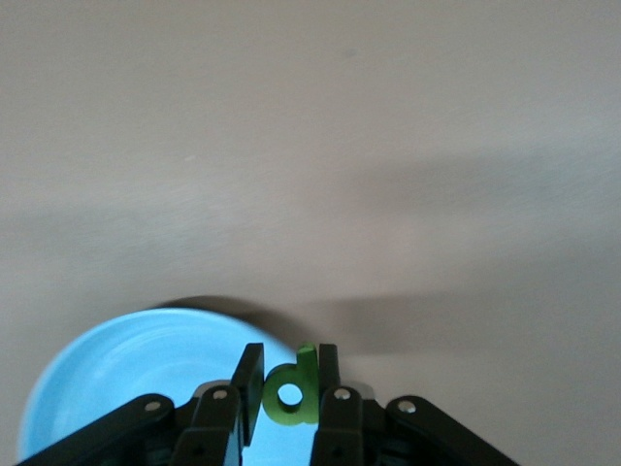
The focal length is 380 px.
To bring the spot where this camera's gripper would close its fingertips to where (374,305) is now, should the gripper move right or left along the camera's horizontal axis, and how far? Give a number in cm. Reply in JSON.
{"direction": "right", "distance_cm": 4.5}

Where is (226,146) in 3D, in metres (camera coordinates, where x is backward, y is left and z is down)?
(-0.220, 0.051, -0.053)

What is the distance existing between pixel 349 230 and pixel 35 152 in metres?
0.200

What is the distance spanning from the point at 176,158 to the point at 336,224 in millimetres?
103

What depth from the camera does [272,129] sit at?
0.216 metres

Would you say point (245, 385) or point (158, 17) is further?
point (158, 17)

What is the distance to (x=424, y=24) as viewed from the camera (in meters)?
0.203

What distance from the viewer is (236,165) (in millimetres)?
220

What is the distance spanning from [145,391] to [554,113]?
11.31 inches

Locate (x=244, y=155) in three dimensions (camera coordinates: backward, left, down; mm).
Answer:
(-219, 40, -47)

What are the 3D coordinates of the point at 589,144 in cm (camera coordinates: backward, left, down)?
(-20.1, -14.9, -5.0)

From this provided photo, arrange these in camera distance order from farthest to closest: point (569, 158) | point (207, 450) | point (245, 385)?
point (569, 158) > point (245, 385) > point (207, 450)

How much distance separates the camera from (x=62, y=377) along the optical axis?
22.1 centimetres

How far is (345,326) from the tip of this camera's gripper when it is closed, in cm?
6.5

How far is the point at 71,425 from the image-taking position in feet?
0.763

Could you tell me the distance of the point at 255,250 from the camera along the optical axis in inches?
8.77

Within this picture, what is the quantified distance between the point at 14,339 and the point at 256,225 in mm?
180

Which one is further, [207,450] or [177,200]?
[177,200]

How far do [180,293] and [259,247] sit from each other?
57 mm

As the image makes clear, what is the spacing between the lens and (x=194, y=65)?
0.217m

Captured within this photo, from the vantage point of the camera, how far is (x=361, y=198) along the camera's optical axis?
215 millimetres

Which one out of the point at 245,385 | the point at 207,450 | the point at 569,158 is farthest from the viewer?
the point at 569,158

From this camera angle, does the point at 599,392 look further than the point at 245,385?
Yes

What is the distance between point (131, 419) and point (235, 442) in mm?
30

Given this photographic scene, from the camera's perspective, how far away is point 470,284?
21.3cm

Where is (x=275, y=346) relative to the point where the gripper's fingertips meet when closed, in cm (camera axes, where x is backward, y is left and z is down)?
(-3.7, 1.0, -0.4)

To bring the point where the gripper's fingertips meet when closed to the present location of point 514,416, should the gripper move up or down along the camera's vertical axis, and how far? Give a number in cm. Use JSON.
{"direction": "down", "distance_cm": 4.2}
